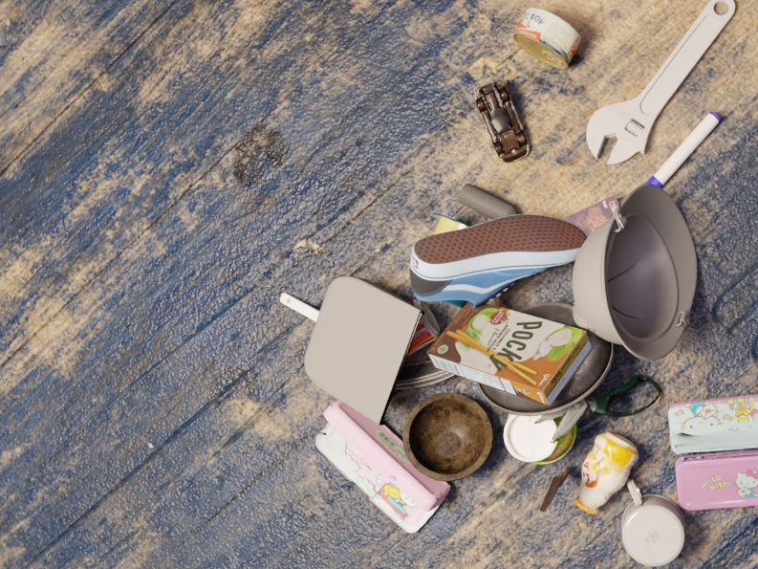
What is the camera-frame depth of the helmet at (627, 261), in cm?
111.8
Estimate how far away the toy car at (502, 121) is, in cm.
121.4
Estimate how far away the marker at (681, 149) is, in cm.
117.8
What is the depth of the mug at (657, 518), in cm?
115.4
